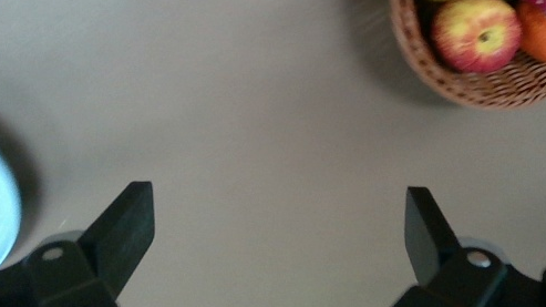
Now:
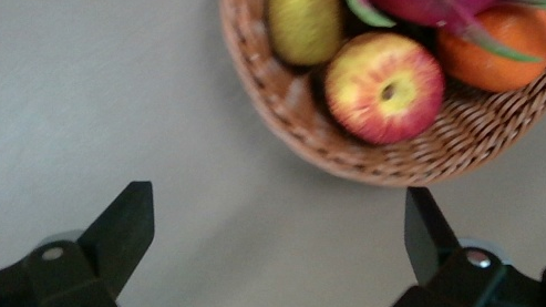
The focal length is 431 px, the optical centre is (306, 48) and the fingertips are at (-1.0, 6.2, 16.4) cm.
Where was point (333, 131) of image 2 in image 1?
[429, 51]
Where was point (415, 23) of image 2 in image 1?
out of view
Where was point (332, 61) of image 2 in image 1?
[448, 3]
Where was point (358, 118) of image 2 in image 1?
[459, 47]
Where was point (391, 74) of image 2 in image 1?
[492, 25]
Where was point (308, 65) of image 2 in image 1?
[429, 0]
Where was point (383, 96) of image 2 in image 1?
[481, 38]
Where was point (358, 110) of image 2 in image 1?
[461, 42]
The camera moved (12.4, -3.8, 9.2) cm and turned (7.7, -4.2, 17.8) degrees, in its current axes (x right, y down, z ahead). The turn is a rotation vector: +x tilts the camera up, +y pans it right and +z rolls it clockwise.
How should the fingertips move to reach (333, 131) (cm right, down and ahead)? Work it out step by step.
Match in image 1: (429, 51)
Lens distortion: small
Without the rotation = (429, 51) rotated by (-7.7, 4.2, -17.8) degrees = (468, 65)
Disparity in x = 468 - 333 = 135 px
Pixels from centre = 468 - 306 = 162 px
Depth = (focal length * move right - pixels from centre * move ahead) / disparity = (431 * 12.4 - 162 * 9.2) / 135 = (5344.4 - 1490.4) / 135 = 3854 / 135 = 28.5 cm
Right of the camera = (x - centre x) * depth / focal length = (333 - 306) * 28.5 / 431 = 1.8 cm
Down from the camera = (y - centre y) * depth / focal length = (131 - 48) * 28.5 / 431 = 5.5 cm
Offset = (right, down, depth) - fingertips = (1.8, 5.5, 28.5) - (-1.0, 6.2, 16.4) = (2.8, -0.7, 12.1) cm
Between the fingers? no
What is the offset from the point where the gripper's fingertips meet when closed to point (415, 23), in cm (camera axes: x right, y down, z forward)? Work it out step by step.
Match in image 1: out of view, so can't triangulate
Estimated depth: about 28.9 cm
Right of the camera = (x - centre x) * depth / focal length = (415 - 306) * 28.9 / 431 = 7.3 cm
Down from the camera = (y - centre y) * depth / focal length = (23 - 48) * 28.9 / 431 = -1.7 cm
Offset = (right, down, depth) - fingertips = (7.3, -1.7, 28.9) - (-1.0, 6.2, 16.4) = (8.3, -7.9, 12.5) cm
Between the fingers? no
